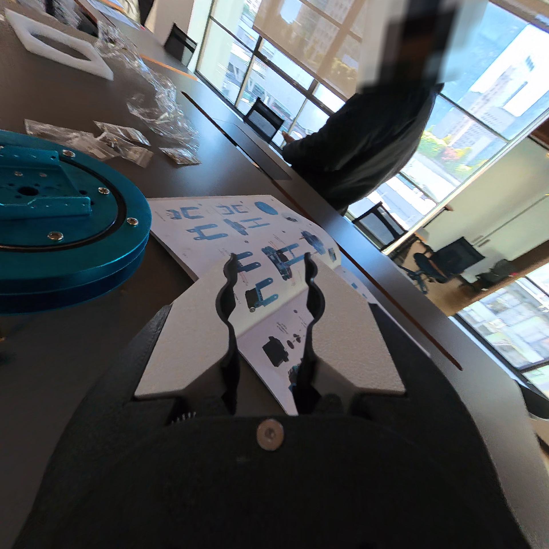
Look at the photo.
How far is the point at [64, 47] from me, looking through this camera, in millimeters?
Somewhere near 431 mm.

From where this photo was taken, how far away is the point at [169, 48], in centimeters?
I'd estimate 267 cm.

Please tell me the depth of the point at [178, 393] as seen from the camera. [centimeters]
It's about 6 cm away.

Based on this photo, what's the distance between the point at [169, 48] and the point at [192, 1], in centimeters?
Somewhere around 195 cm.

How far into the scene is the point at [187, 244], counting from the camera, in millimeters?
About 246 mm.

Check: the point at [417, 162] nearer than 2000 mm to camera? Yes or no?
No

